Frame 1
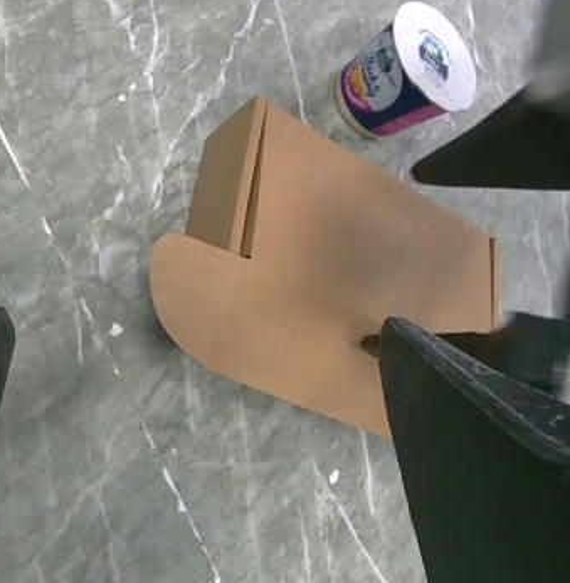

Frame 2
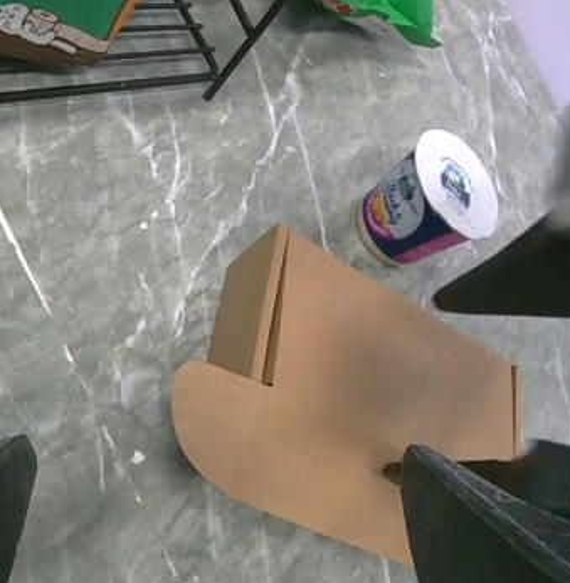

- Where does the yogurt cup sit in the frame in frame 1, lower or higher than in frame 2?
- Higher
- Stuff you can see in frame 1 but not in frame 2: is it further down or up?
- Down
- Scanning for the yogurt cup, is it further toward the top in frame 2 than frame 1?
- No
